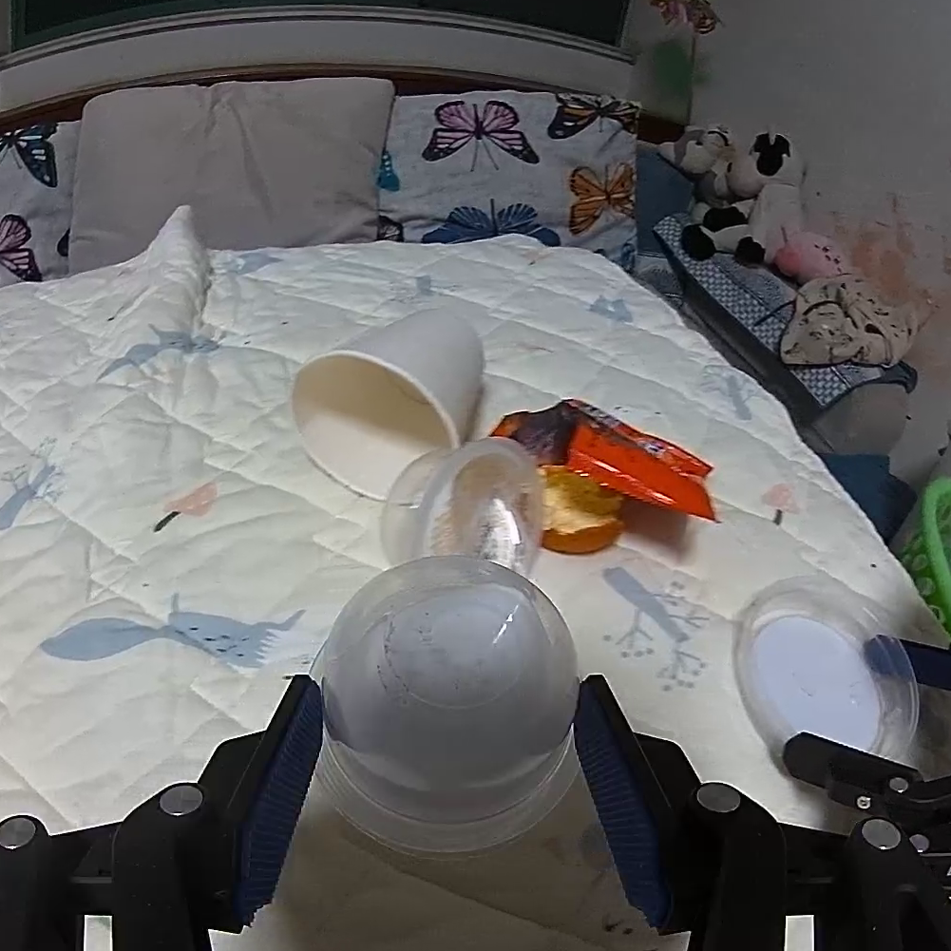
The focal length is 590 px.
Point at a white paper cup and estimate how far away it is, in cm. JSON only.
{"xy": [389, 398], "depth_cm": 22.7}
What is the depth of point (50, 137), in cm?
68.2
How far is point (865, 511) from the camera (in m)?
0.798
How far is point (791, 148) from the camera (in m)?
0.889
